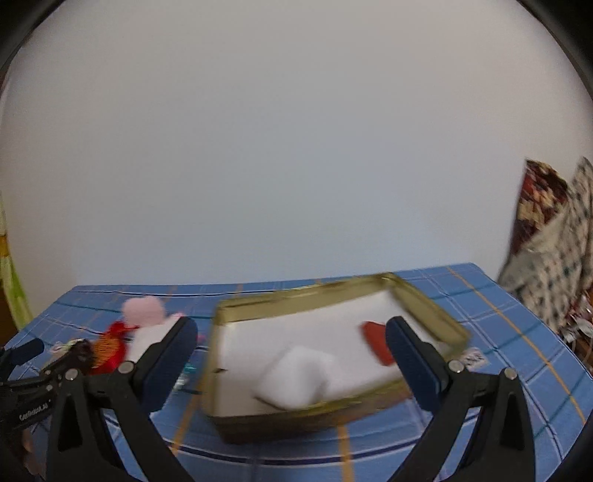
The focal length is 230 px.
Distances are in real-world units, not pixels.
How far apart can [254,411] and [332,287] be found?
209 mm

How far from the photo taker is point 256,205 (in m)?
0.384

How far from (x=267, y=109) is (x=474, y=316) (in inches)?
18.60

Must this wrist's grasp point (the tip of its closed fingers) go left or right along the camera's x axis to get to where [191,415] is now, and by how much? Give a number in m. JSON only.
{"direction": "left", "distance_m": 0.112}

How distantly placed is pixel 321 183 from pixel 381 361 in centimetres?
28.6

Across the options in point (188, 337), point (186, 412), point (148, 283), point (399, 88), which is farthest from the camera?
point (148, 283)

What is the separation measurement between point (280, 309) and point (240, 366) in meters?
0.107

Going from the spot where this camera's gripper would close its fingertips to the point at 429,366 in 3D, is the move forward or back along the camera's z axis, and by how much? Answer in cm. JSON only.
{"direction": "back", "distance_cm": 6.8}

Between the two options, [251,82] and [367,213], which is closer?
[251,82]

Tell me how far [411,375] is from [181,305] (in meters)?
0.429

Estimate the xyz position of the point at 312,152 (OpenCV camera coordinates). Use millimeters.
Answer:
(34, -164, 345)

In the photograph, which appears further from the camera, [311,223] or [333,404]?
[311,223]

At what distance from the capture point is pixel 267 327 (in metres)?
0.307

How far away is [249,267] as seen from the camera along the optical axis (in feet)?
1.419

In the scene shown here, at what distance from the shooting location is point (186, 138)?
1.087ft

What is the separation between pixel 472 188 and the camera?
0.358 metres

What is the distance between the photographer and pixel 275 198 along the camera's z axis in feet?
1.241

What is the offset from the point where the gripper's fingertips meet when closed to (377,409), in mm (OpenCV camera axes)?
(83, 118, 42)

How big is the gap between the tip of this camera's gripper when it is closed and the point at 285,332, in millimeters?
185

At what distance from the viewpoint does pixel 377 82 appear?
28.6 cm

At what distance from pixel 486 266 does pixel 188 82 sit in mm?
793

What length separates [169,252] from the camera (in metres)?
0.422

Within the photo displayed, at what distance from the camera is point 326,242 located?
1.345ft

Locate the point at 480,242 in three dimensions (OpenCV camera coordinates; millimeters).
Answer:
(458, -24, 410)

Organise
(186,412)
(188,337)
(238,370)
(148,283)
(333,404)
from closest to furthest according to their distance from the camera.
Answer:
(188,337) → (333,404) → (186,412) → (238,370) → (148,283)

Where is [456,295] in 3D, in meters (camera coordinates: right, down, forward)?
(0.295, 0.077, 0.324)

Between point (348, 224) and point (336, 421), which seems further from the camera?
point (348, 224)
